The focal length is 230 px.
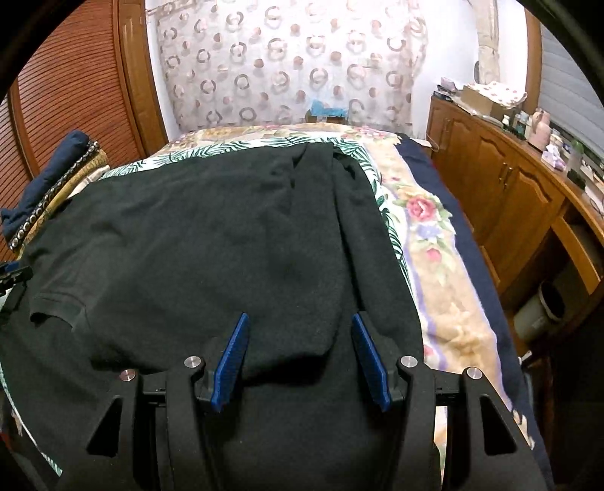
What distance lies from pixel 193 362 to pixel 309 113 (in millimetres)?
2072

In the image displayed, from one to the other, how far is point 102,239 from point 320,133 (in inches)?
47.39

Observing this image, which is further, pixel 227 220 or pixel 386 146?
pixel 386 146

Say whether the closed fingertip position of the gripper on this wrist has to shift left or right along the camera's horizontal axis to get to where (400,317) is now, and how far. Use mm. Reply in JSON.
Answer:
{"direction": "right", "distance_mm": 61}

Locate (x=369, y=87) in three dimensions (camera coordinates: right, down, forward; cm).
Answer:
(57.0, -142.6, 150.6)

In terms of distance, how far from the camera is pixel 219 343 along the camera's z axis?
8.9 cm

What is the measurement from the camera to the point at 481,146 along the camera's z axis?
970 millimetres

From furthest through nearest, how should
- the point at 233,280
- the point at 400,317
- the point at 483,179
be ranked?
the point at 483,179 > the point at 233,280 > the point at 400,317

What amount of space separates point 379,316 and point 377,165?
3.015ft

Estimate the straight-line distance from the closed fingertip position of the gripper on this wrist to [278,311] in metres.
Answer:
0.019

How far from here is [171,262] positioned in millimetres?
173

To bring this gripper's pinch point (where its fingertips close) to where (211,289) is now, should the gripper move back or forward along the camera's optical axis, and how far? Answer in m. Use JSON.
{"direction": "forward", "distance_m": 0.028}

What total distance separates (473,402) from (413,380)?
2.4 cm

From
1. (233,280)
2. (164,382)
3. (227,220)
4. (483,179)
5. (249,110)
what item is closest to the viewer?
(164,382)

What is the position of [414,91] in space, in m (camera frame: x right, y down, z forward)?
(0.973, -1.438, 1.456)

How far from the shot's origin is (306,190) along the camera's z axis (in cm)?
22.2

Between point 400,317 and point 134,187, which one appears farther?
point 134,187

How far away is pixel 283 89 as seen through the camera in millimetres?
1632

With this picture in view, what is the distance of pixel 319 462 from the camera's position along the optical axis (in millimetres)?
86

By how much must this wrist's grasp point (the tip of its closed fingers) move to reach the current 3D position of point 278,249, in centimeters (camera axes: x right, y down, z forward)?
(-1.7, -4.4, 4.3)

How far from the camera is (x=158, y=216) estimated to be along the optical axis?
217mm

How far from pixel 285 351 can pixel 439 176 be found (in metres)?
1.046

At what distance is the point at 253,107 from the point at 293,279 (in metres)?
2.161

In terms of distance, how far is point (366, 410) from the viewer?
0.104 m

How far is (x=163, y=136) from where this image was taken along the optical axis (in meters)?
1.840

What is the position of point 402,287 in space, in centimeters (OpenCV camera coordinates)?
(6.9, 1.8, 15.0)

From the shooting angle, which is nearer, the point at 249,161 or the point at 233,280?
the point at 233,280
